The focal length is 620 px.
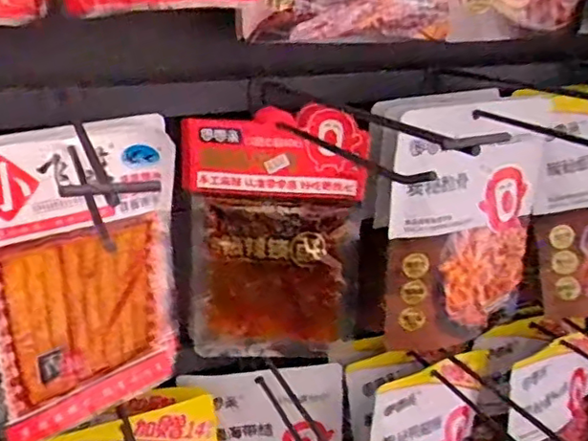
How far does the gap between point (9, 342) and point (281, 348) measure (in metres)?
0.26

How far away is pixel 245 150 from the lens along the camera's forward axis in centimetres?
55.2

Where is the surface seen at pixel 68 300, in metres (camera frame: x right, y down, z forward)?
(-0.181, 0.065, 0.491)

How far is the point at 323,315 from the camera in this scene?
61.5 centimetres

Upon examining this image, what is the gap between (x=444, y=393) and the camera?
667mm

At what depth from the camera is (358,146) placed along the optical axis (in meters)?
0.54

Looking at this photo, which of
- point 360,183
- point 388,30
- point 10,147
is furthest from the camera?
point 360,183

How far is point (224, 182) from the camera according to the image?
0.56 meters

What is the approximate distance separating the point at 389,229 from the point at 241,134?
0.539ft

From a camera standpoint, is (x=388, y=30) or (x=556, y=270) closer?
(x=388, y=30)

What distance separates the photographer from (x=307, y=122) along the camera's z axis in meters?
0.54

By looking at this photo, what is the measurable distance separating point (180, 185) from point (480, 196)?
291mm

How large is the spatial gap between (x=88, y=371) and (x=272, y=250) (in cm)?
19.5

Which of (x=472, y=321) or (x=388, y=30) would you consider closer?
(x=388, y=30)

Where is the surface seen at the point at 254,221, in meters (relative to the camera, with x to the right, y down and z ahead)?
(-0.037, 0.001, 0.575)

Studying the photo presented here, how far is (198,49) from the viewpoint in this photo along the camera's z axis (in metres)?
0.51

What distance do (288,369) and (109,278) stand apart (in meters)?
0.23

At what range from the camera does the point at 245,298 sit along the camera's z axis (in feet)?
1.98

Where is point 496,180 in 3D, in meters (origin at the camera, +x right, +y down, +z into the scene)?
(0.199, -0.039, 0.615)

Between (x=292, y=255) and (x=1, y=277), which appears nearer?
(x=1, y=277)

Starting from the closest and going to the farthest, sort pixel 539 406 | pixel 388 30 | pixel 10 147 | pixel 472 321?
1. pixel 10 147
2. pixel 388 30
3. pixel 472 321
4. pixel 539 406

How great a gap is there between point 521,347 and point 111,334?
0.50m

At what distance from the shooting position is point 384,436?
640 mm
